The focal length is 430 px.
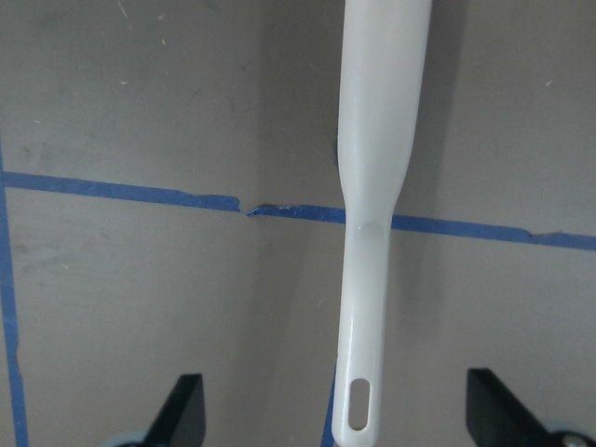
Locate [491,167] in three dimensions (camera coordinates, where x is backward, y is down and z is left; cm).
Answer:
(-26.8, -3.6, -11.9)

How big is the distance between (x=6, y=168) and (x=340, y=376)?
0.238 meters

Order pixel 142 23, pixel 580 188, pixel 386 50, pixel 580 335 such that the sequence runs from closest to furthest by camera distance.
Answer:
pixel 386 50
pixel 142 23
pixel 580 188
pixel 580 335

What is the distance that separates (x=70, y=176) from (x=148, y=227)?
5.7 centimetres

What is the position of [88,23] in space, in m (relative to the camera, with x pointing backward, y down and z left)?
(-0.243, -0.114, 0.119)

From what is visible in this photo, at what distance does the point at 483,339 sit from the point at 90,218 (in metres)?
0.281

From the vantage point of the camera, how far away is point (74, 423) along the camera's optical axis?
33.2 cm

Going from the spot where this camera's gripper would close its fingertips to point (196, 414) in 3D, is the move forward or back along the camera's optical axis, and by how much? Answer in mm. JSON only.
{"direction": "back", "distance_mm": 25}

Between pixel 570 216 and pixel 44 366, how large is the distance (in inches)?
14.97

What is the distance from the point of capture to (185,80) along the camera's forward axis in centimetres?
25.3

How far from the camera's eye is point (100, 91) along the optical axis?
254 mm

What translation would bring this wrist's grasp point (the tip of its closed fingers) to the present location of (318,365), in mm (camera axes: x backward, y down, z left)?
(-155, 45, -2)

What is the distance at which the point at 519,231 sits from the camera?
0.282m

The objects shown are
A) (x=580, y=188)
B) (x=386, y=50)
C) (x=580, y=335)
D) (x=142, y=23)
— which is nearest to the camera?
(x=386, y=50)

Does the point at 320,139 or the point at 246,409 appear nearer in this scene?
the point at 320,139

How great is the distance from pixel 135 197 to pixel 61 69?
0.277ft

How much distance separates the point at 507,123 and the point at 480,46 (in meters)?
0.048

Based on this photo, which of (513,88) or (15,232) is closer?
(513,88)

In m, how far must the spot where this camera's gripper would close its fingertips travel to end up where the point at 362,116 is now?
0.121

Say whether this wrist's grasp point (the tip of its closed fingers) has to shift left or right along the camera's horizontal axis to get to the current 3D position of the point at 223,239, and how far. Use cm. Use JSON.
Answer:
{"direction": "left", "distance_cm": 6.2}

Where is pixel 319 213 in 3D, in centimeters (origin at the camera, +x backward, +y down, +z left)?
(-27.8, -0.7, -1.3)

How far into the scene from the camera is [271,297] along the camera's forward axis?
29.8cm

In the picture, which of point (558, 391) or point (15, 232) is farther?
point (558, 391)

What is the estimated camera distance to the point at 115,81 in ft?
0.829

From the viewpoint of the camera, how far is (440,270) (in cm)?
29.0

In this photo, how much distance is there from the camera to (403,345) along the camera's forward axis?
31.0 cm

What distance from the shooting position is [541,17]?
0.791ft
